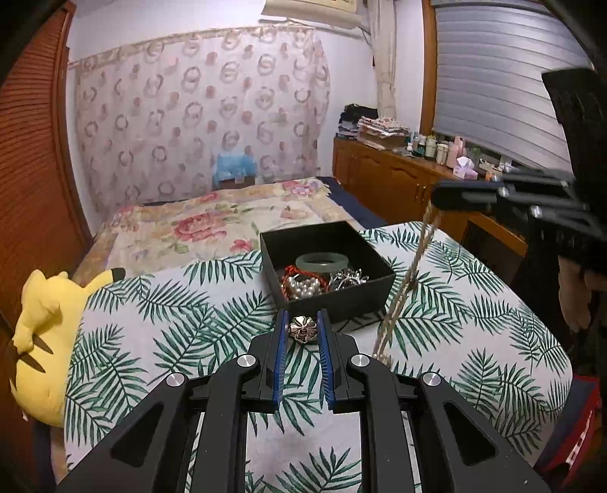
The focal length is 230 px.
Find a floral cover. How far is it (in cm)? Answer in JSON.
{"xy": [213, 224], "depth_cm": 103.8}
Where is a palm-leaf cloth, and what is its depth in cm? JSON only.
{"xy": [171, 334], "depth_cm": 23.1}
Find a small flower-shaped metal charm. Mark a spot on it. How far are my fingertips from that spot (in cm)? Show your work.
Where the fingertips would meet: at (302, 318), depth ≈ 13.1 cm
Small flower-shaped metal charm: at (302, 329), depth ≈ 12.8 cm
Forward = object depth − fingertip depth = 12.8 − 13.1 = -0.3 cm
Right of the fingertips ≈ 0.0 cm
Down from the fingertips ≈ 0.5 cm
Straight-line distance = √(forward² + right² + down²) = √((-0.3)² + 0.0² + 0.5²) = 0.6 cm
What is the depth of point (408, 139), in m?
1.61
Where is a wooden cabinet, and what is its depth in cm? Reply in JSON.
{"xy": [395, 182], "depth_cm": 154.0}
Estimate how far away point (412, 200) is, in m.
1.42
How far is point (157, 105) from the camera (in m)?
1.30
